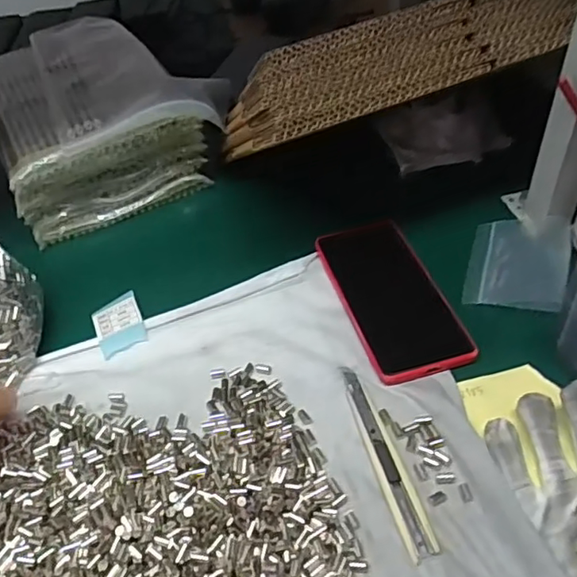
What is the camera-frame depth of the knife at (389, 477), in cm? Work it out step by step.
Edges: (346, 367), (426, 557)
True span across the view: about 13.9 cm
Apparent span = sqrt((426 - 346)^2 + (557 - 367)^2) = 206 px
Focal length: about 590 px
Depth = focal length * true span / apparent span = 590 * 13.9 / 206 = 39.8 cm
